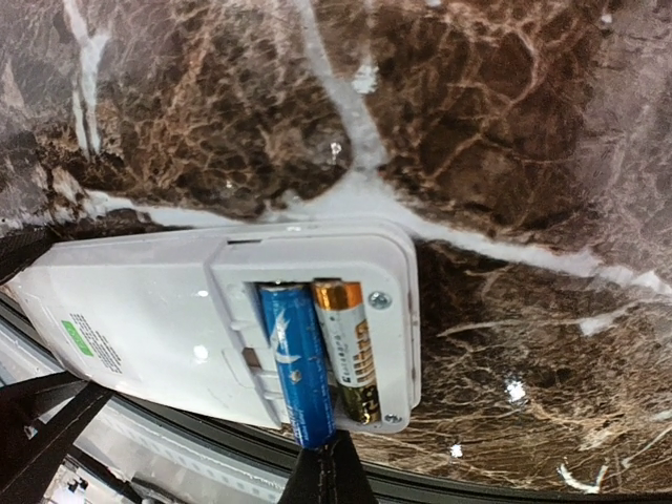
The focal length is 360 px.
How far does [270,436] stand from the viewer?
13.8 cm

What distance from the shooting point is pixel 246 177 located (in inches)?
2.61

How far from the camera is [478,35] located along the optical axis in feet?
0.137

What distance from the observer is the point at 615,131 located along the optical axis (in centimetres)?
4.2

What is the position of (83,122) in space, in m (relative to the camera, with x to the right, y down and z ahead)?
(-0.058, -0.031, 0.068)

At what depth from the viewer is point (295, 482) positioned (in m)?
0.063

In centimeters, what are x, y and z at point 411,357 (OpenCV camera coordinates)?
(1.6, 2.0, 6.7)

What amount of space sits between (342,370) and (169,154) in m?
0.056

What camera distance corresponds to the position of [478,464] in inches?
4.44

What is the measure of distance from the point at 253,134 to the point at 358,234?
0.084 ft

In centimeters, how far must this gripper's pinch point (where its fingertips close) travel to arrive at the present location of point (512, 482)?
9.6

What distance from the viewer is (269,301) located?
0.064 meters

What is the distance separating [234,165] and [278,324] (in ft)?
0.102

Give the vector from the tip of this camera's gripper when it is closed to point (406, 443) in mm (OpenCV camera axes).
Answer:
(28, 15, 19)

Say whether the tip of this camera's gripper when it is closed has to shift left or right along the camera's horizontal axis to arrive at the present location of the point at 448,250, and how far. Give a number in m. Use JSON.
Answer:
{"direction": "right", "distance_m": 0.022}

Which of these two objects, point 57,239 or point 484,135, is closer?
point 484,135

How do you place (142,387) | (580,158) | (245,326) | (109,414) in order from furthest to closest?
1. (109,414)
2. (142,387)
3. (245,326)
4. (580,158)

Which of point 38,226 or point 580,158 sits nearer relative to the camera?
point 580,158

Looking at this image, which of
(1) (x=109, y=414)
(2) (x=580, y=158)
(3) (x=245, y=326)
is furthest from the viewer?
(1) (x=109, y=414)

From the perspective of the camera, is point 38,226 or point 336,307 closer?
point 336,307

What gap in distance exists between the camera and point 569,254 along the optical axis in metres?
0.057

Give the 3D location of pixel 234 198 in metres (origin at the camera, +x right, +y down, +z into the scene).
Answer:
(-0.018, -0.011, 0.070)

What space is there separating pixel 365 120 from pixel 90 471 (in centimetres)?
83.9

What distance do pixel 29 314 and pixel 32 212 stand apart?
3.7 cm

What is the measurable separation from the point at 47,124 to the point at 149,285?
2.17 inches

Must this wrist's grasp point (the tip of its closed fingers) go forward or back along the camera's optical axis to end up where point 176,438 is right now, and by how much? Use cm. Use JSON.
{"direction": "forward", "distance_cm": 8.3}

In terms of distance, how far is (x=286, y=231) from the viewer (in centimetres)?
6.6
